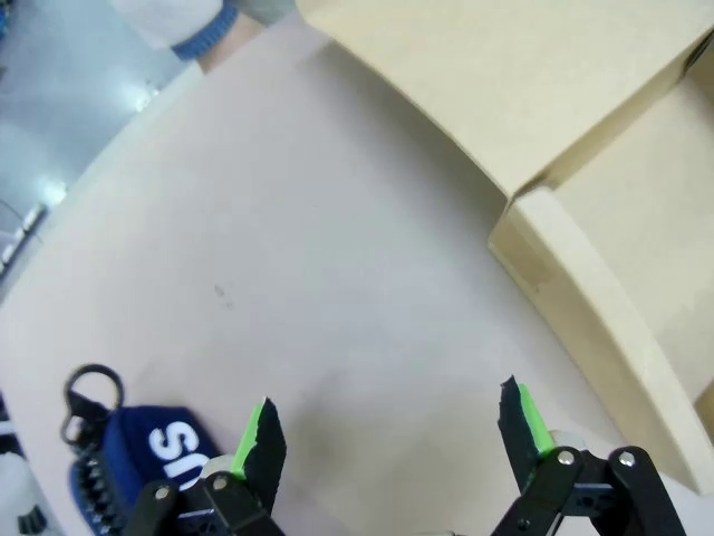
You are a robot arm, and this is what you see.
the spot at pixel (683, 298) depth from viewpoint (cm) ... 21.9
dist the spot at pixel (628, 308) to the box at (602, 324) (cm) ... 1.4
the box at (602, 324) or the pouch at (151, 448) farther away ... pouch
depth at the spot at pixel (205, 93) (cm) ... 30.2
